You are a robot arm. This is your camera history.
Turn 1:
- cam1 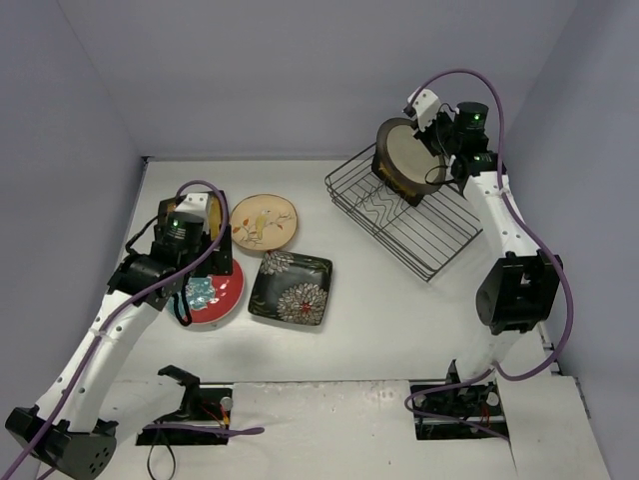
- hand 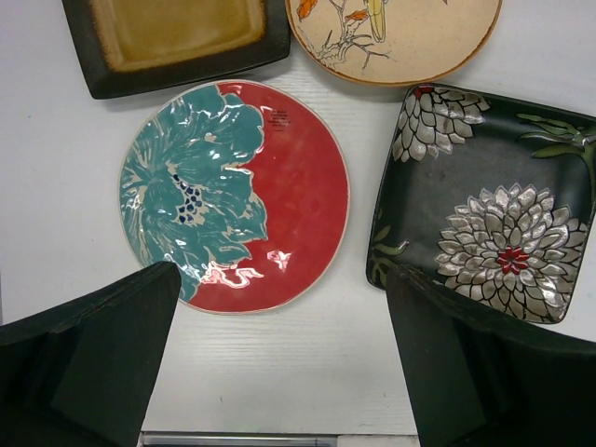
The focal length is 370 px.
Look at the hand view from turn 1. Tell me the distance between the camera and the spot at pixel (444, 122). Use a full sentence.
The distance between the lens and the spot at pixel (444, 122) is 333 millimeters.
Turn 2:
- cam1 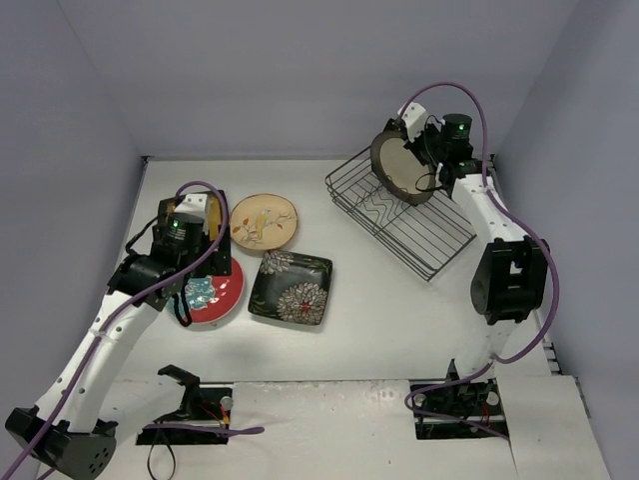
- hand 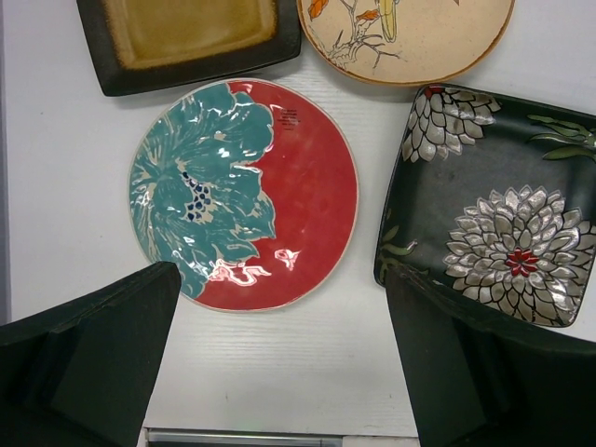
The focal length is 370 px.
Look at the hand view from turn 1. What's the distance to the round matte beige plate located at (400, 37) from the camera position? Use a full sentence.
In camera coordinates, the round matte beige plate located at (400, 37) has a depth of 336 millimeters.
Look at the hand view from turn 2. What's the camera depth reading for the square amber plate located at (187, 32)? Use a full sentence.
The estimated depth of the square amber plate located at (187, 32) from the camera is 344 millimeters.
